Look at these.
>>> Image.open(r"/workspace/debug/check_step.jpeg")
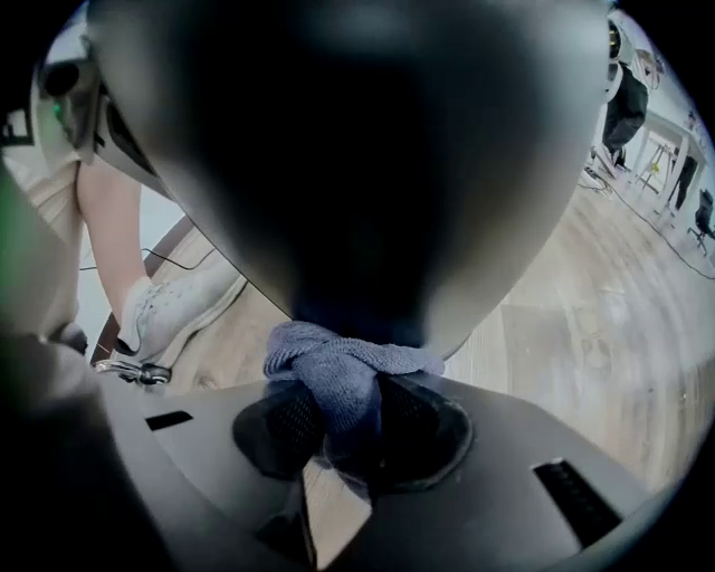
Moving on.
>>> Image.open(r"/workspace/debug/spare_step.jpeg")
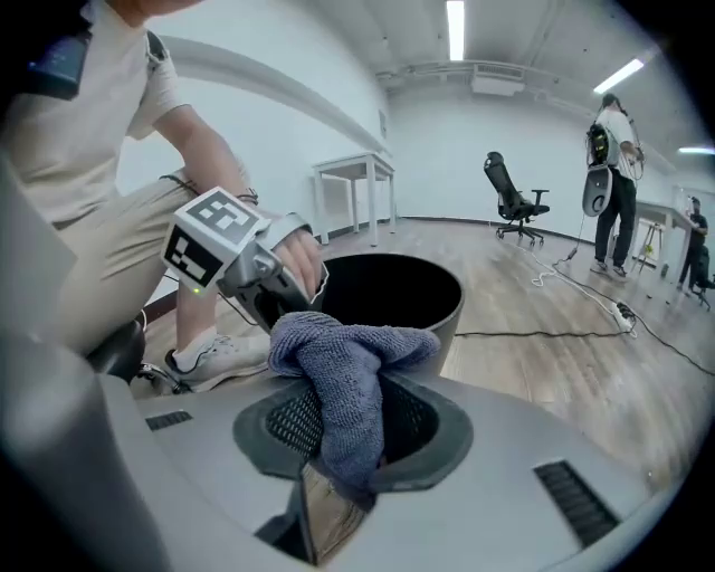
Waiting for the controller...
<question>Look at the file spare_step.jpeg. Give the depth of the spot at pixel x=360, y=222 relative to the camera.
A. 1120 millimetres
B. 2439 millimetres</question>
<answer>B. 2439 millimetres</answer>
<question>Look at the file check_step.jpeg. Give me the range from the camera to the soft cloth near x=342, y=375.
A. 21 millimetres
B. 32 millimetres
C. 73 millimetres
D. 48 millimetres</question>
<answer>C. 73 millimetres</answer>
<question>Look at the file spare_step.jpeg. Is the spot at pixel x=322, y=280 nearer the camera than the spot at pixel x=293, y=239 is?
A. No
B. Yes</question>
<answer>A. No</answer>
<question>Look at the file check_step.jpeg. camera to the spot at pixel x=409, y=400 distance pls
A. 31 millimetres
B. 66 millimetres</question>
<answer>B. 66 millimetres</answer>
